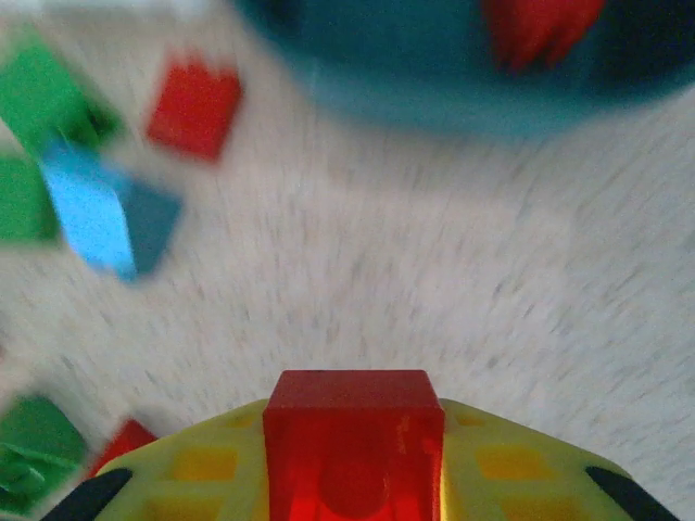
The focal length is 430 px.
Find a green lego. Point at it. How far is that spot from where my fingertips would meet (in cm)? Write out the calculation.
Where the fingertips would meet: pixel (355, 422), depth ≈ 9.3 cm
Green lego: pixel (41, 447), depth ≈ 16.9 cm
Ahead = object depth - fingertip depth = 16.9 - 9.3 = 7.6 cm
Right of the fingertips ≈ -12.5 cm
Down from the fingertips ≈ 3.9 cm
Total distance = √(ahead² + right² + down²) = √(7.6² + (-12.5)² + 3.9²) = 15.1 cm
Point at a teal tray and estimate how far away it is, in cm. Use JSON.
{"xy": [392, 62], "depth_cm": 19.0}
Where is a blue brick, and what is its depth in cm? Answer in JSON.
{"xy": [116, 219], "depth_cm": 15.2}
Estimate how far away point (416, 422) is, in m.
0.076
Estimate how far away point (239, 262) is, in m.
0.191
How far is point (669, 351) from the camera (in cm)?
18.2
